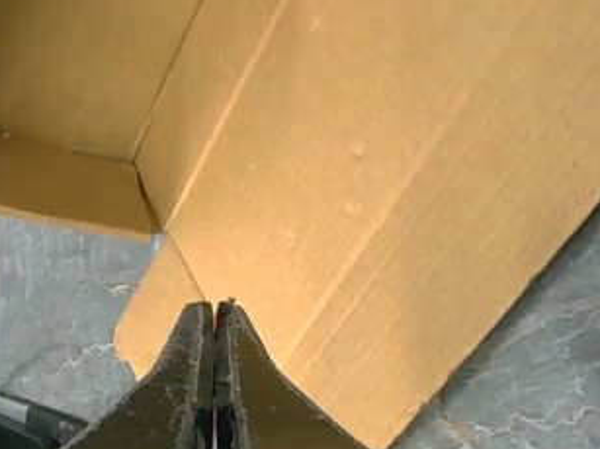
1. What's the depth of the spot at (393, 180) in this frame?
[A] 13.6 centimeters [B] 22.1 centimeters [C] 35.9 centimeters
B
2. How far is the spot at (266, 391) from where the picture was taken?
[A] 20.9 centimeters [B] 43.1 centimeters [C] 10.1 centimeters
C
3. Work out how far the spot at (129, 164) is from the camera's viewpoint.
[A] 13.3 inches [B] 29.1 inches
A
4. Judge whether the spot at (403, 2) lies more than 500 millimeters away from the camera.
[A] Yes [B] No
B
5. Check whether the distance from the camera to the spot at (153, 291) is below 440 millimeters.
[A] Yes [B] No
A
